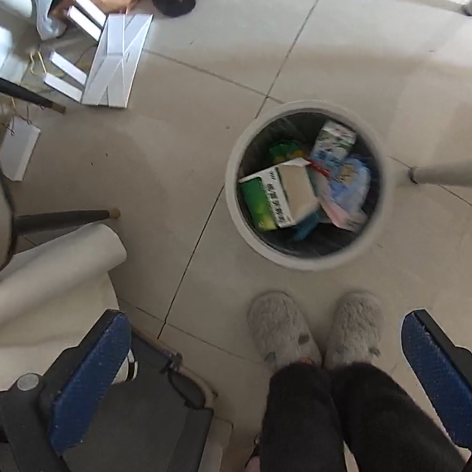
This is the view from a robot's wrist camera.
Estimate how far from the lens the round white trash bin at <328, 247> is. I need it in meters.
0.543
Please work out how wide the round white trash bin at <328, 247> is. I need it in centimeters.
26.4
